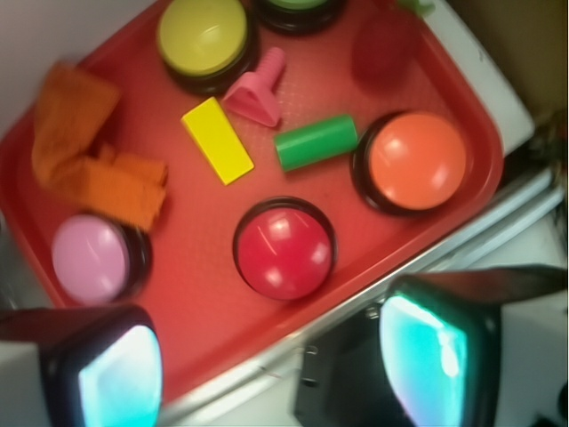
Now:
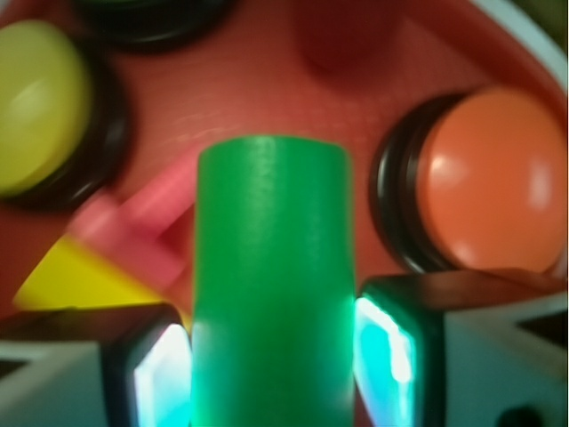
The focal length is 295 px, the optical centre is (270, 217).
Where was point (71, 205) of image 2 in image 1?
[209, 93]
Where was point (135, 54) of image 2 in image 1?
[267, 30]
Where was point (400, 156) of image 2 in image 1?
[374, 131]
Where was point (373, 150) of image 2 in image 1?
[366, 126]
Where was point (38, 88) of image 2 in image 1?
[221, 32]
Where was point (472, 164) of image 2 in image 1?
[401, 143]
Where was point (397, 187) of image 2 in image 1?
[366, 145]
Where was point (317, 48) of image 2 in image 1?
[356, 64]
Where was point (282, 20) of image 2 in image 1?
[349, 41]
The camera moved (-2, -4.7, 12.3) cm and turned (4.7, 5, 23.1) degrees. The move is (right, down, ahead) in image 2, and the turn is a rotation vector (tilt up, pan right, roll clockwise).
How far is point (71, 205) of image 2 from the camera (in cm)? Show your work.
Match in image 1: (209, 93)
Lens distortion: too large to triangulate
Estimated depth ≈ 12.2 cm
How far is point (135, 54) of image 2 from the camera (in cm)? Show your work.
Match in image 1: (267, 30)
Lens distortion: too large to triangulate
Estimated depth ≈ 12.9 cm
